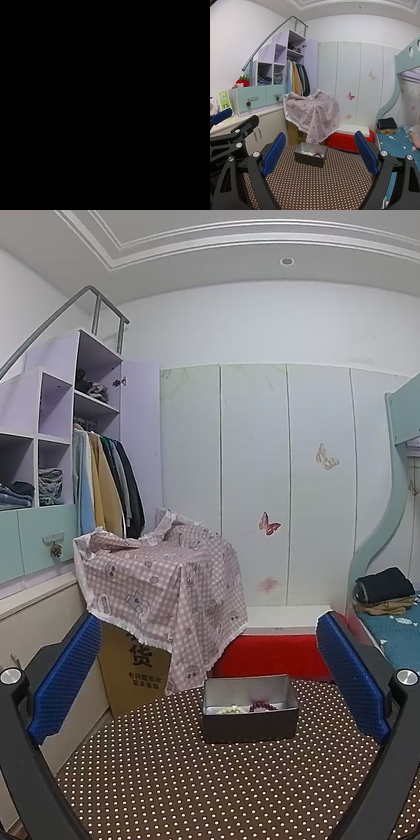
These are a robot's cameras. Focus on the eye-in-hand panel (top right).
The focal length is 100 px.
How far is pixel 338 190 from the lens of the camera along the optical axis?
268mm

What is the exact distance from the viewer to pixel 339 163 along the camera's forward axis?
42.3 centimetres

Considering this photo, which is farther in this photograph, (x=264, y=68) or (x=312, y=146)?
(x=264, y=68)

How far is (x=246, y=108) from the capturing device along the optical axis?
872 millimetres

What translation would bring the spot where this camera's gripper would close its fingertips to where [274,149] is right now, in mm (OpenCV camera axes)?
(-45, 1, -47)

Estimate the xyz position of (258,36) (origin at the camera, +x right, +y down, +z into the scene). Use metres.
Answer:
(-0.894, -1.063, 1.104)

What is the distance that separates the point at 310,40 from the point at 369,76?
1277mm

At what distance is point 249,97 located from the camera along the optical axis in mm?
899

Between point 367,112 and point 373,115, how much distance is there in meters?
0.116

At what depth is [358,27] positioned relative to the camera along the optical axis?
51.03 inches

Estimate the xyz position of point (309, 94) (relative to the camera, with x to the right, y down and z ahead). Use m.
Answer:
(-0.109, -0.196, 1.795)

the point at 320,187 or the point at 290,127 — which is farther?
the point at 290,127

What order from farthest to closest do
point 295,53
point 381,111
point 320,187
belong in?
point 295,53 > point 381,111 > point 320,187

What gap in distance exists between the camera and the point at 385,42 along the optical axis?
115.3 centimetres

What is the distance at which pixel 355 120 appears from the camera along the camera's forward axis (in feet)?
5.396

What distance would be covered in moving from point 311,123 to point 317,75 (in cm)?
104.5

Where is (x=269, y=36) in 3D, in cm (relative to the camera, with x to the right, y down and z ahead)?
(-60.2, -89.3, 96.5)

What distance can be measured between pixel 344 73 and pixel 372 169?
170.1cm

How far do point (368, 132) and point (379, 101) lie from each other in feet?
1.802

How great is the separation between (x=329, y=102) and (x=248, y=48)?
1.474 meters

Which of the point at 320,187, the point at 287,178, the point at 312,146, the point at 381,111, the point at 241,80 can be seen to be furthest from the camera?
the point at 381,111

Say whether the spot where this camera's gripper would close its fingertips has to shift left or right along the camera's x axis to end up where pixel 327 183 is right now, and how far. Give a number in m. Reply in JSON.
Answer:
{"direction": "right", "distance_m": 0.039}

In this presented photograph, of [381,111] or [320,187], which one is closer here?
[320,187]

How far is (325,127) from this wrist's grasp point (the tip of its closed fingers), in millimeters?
1240

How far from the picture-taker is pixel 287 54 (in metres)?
1.533

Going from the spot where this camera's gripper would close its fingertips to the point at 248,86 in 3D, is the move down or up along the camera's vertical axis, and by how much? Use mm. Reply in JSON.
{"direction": "up", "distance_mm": 252}

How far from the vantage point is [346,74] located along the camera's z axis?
5.181ft
